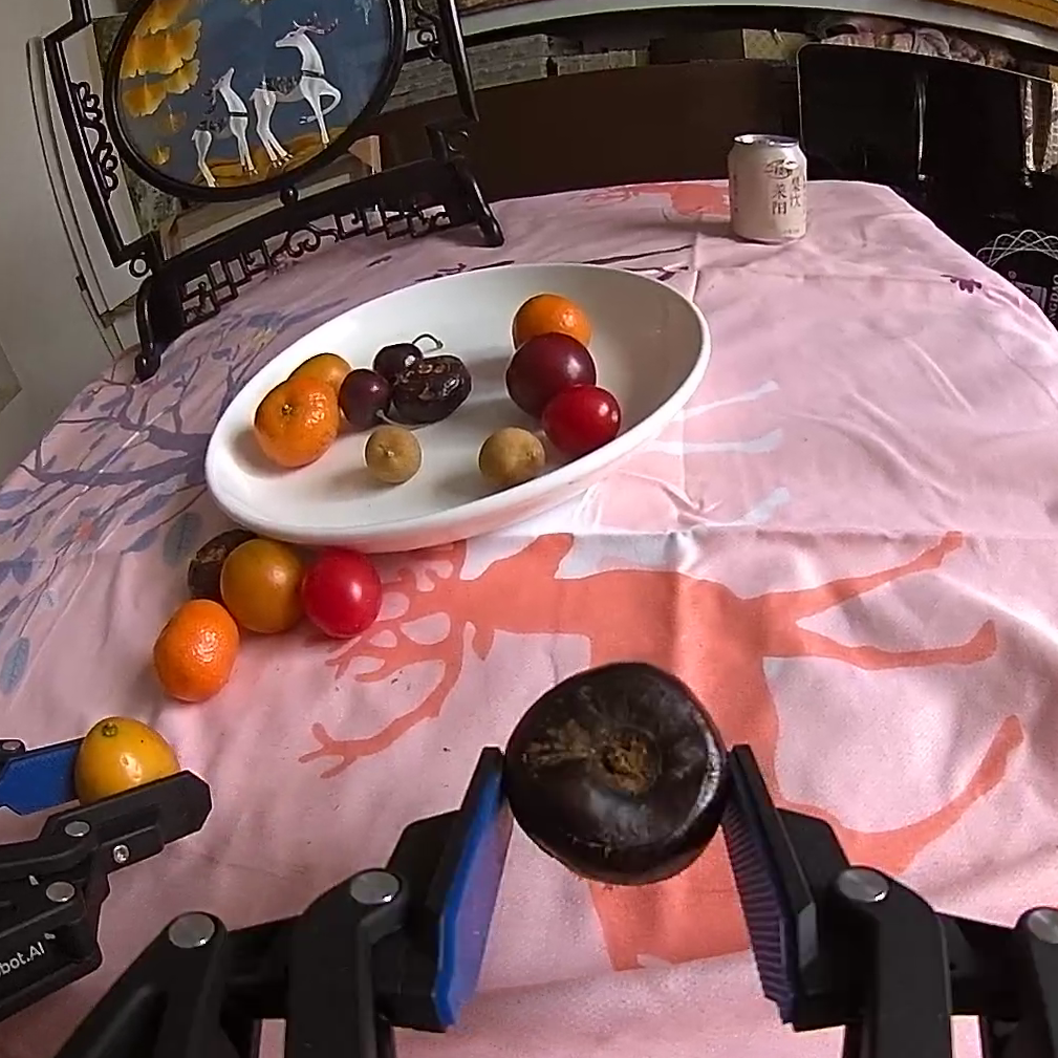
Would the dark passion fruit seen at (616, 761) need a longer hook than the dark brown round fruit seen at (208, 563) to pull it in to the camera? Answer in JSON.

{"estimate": "no"}

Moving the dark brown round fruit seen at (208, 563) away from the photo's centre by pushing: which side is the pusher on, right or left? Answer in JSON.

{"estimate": "right"}

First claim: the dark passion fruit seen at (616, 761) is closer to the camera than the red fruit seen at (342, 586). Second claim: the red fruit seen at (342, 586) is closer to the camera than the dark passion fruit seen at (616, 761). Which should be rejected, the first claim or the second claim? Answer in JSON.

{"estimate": "the second claim"}

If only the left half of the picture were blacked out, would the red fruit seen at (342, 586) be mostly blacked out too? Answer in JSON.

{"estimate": "yes"}

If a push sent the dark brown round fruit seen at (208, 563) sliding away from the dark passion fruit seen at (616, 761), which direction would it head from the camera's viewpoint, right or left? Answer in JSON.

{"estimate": "left"}

